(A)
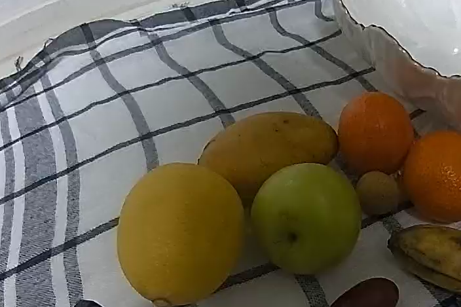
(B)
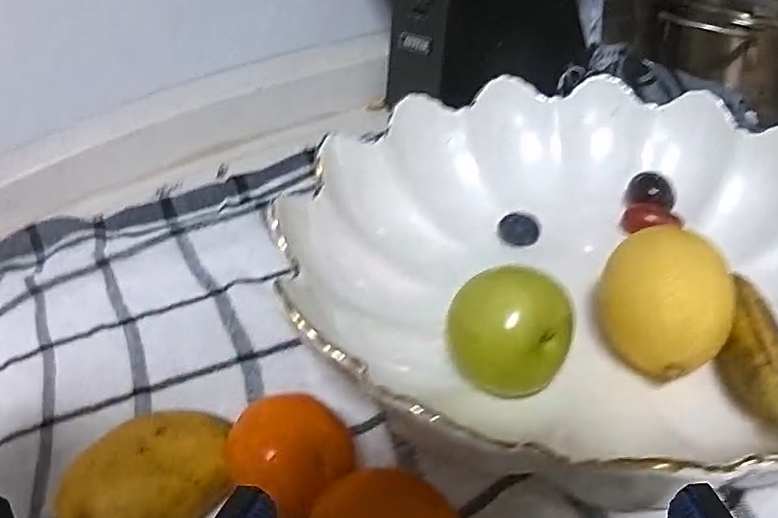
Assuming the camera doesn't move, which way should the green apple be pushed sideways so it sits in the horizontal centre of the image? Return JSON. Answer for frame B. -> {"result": "left"}
